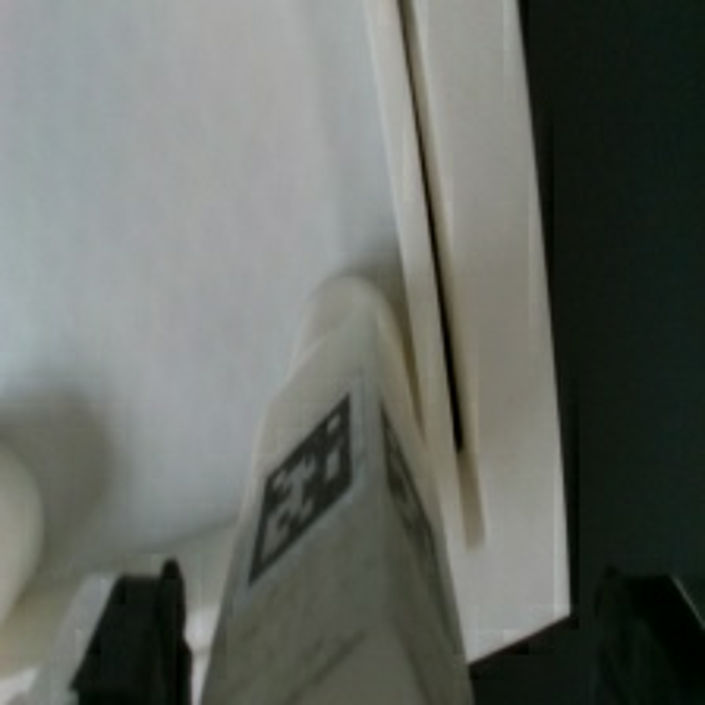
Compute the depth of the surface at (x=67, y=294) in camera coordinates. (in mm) The distance between the lens and the surface at (x=67, y=294) is 137 millimetres.
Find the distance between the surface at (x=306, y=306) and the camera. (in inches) The surface at (x=306, y=306) lies at roughly 5.4 inches from the camera.
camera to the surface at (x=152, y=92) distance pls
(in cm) Relative to the camera, the surface at (x=152, y=92) sits at a depth of 12.7 centimetres.
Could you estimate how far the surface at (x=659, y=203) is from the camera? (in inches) The surface at (x=659, y=203) sits 5.4 inches from the camera.
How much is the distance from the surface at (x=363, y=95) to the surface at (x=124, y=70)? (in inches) Going straight from the surface at (x=363, y=95) to the surface at (x=124, y=70) covers 2.4 inches.
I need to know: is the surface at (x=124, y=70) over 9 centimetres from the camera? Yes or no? yes
